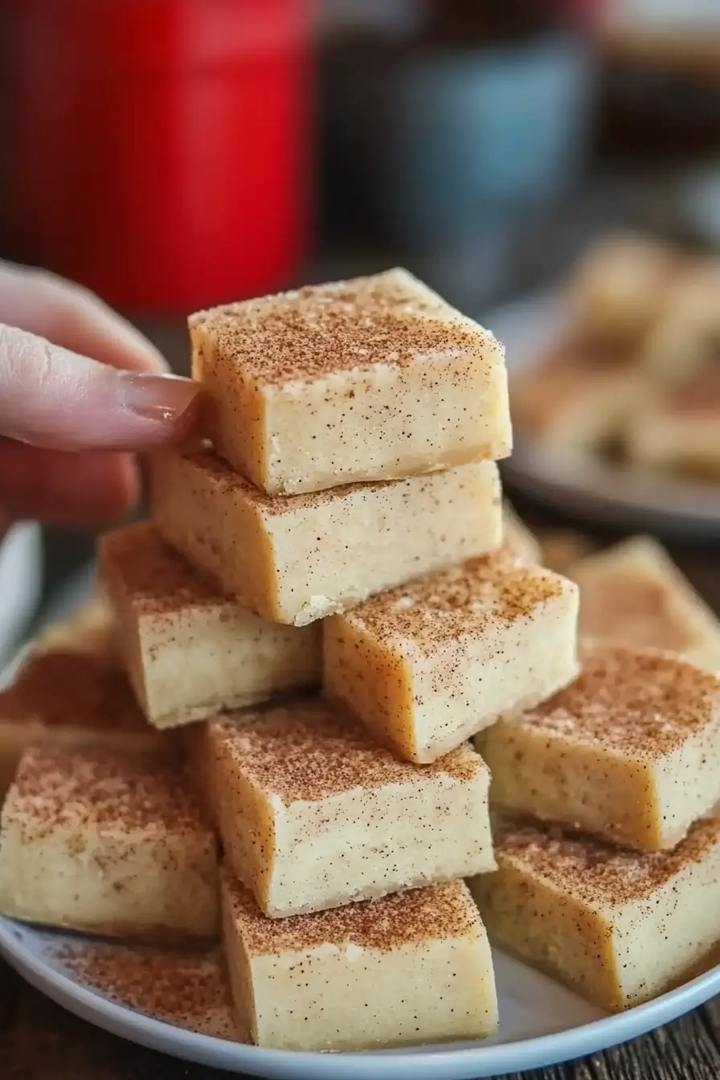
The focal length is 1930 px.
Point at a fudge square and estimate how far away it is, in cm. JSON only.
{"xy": [321, 531], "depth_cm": 22.7}
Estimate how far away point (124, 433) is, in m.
0.238
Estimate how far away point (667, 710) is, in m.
0.240
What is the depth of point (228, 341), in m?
0.232
